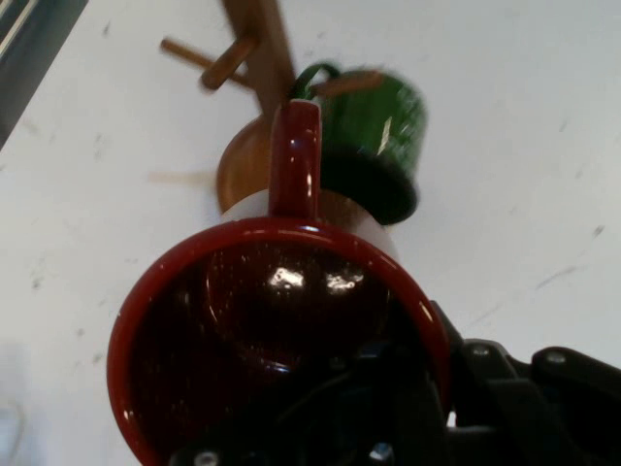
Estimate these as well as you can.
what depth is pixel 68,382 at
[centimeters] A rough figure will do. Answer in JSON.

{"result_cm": 46}

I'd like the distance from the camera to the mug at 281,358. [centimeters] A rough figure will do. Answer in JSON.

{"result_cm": 21}

